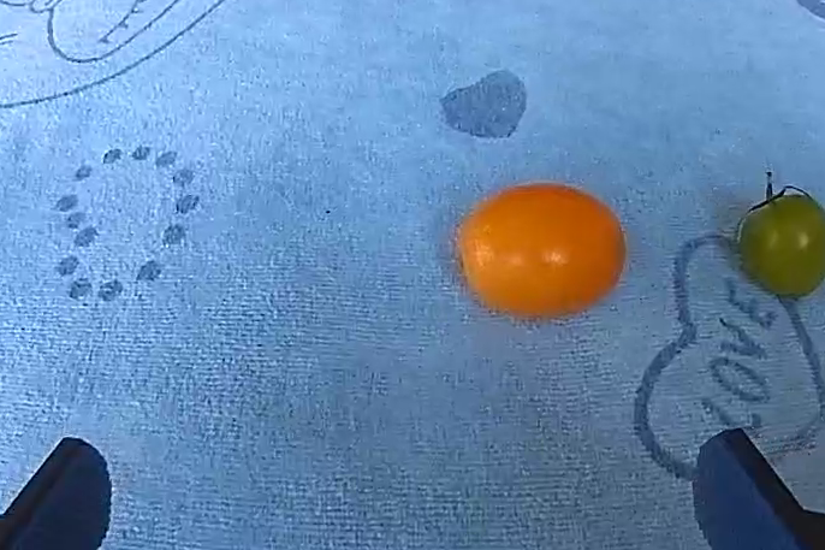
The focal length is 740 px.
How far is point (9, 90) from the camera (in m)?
0.277
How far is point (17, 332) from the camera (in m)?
0.197
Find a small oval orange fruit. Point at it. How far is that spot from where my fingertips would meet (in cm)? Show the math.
Where the fingertips would meet: at (400, 424), depth ~ 13.1 cm
Small oval orange fruit: at (539, 250), depth ~ 18.5 cm
Ahead = object depth - fingertip depth = 18.5 - 13.1 = 5.4 cm
Right of the fingertips ~ 3.5 cm
Down from the fingertips ~ -3.0 cm
Straight-line distance = sqrt(ahead**2 + right**2 + down**2) = sqrt(5.4**2 + 3.5**2 + (-3.0)**2) = 7.1 cm
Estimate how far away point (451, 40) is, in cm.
29.2
